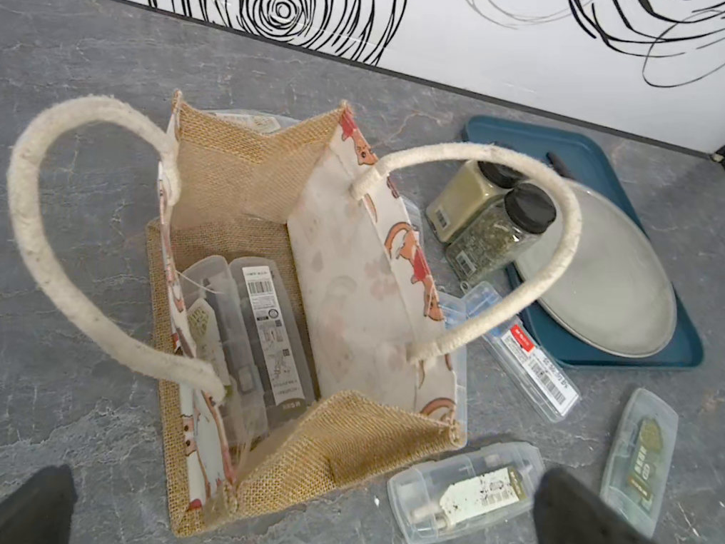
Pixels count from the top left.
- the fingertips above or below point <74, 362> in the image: Below.
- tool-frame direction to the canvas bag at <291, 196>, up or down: Down.
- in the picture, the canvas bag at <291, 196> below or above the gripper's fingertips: Above.
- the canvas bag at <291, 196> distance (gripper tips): 30.5 cm.
